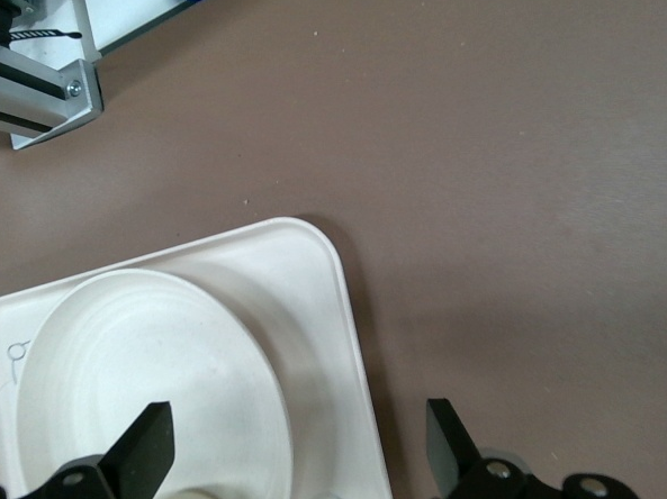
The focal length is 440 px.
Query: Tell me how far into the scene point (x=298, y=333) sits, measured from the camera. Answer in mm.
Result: 249
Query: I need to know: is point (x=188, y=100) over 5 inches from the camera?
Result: yes
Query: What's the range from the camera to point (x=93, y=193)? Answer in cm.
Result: 30.4
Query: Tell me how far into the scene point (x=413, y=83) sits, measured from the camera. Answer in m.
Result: 0.235
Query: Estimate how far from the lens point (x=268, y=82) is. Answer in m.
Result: 0.263
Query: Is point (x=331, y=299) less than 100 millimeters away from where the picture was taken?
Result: no
